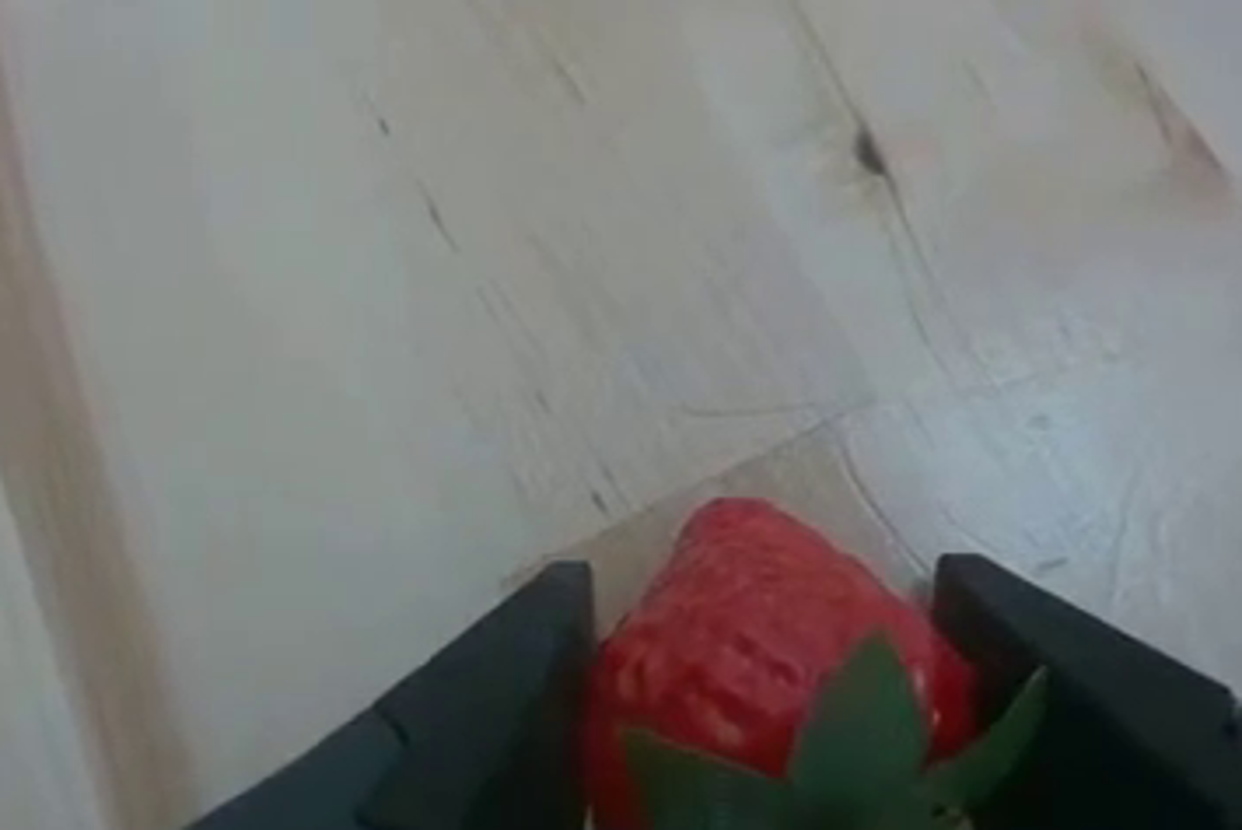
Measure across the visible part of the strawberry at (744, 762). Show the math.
Real size ≈ 3.3 cm
Edge pixels: (581, 758), (1008, 770)
Size in the image = √((1008 - 581)² + (770 - 758)²) = 427 px
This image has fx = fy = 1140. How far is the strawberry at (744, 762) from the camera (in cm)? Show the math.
Depth = focal length · real size / size in the image = 1140 · 3.3 / 427 = 8.8 cm
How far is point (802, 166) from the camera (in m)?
0.127
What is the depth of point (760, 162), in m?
0.127
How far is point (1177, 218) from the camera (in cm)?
12.3
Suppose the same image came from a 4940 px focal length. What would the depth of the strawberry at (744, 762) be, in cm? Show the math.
Depth = focal length · real size / size in the image = 4940 · 3.3 / 427 = 38.2 cm
